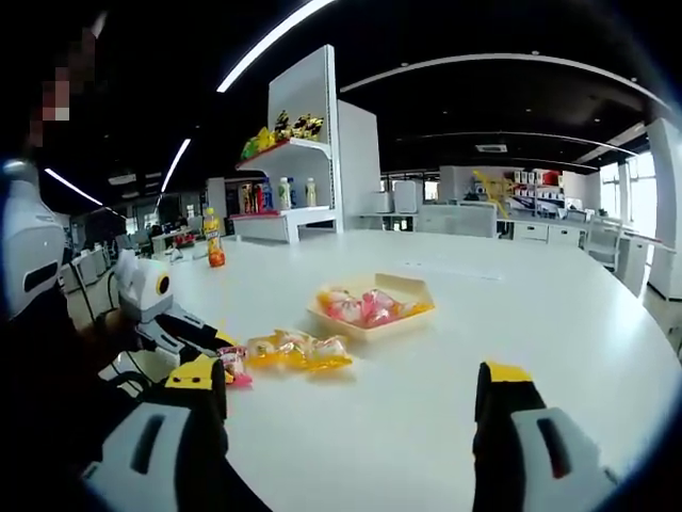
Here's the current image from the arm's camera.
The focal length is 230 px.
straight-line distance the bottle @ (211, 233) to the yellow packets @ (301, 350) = 664 mm.
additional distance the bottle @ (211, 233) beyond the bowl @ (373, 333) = 432 mm.
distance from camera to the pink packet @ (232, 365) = 216 mm.
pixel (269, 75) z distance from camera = 2083 mm.
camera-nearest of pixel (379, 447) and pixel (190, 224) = Pixel (379, 447).
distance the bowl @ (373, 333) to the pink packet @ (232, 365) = 179 mm.
